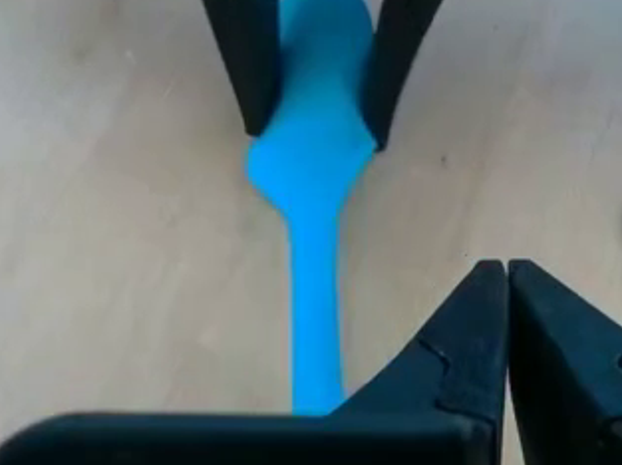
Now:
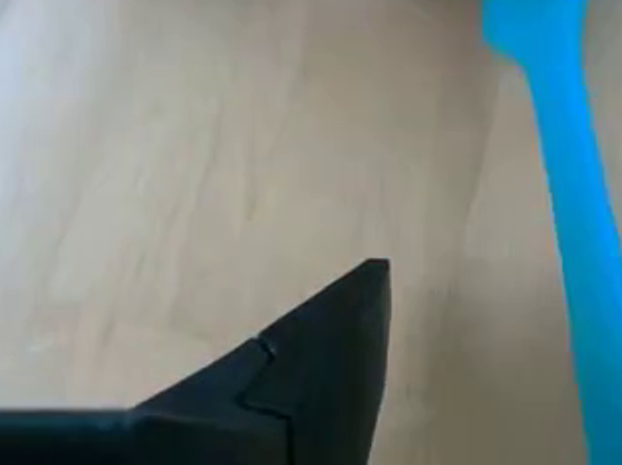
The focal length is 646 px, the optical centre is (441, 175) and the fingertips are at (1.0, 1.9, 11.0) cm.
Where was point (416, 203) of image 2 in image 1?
[166, 297]
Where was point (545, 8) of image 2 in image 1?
[314, 182]
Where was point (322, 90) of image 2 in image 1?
[107, 187]
